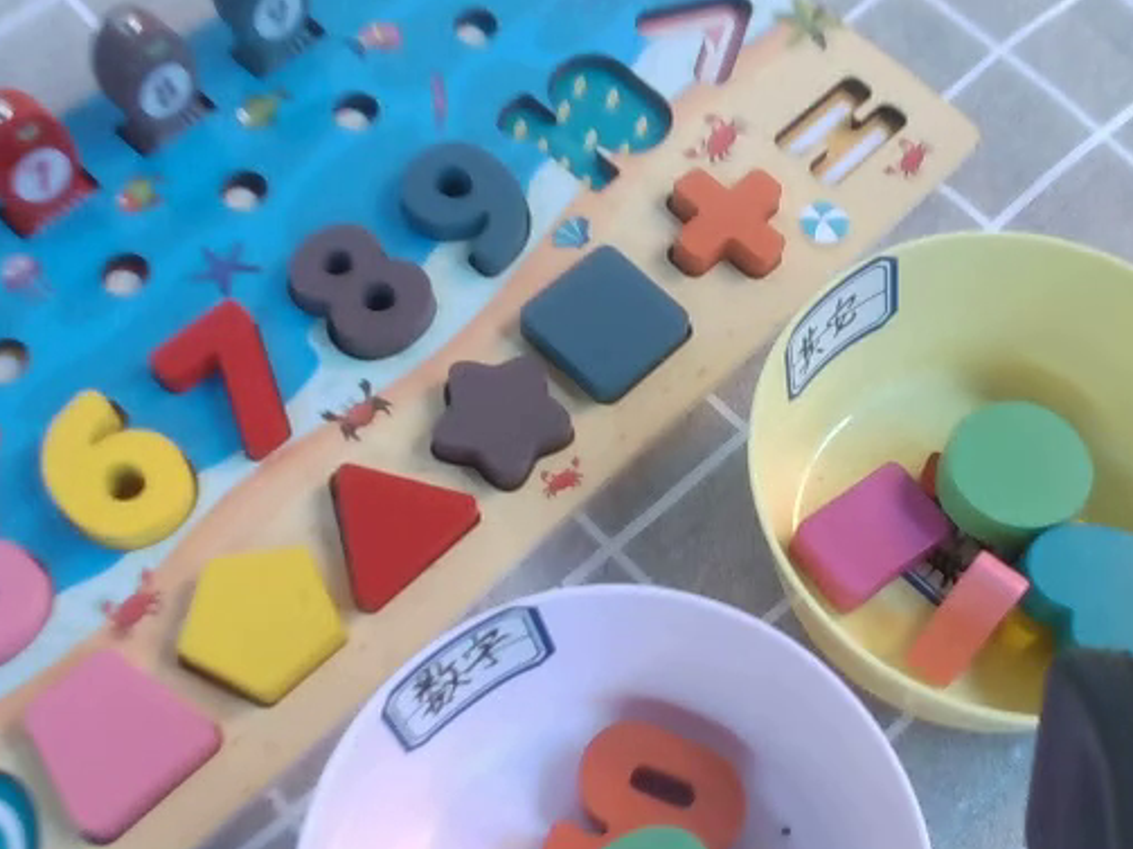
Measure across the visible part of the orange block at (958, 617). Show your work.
True span ≈ 1.3 cm
Endpoints: (939, 603), (988, 640)
Span in pixels = √((988 − 939)² + (640 − 603)²) = 61 px
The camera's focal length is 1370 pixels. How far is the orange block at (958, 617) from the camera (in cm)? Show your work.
Depth = focal length × true span ÷ span in pixels = 1370 × 1.3 ÷ 61 = 29.2 cm
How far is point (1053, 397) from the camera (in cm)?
35.4
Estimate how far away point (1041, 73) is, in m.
0.421
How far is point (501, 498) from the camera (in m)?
0.336
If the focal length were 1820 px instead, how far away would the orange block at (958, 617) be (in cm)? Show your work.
Depth = focal length × true span ÷ span in pixels = 1820 × 1.3 ÷ 61 = 38.8 cm
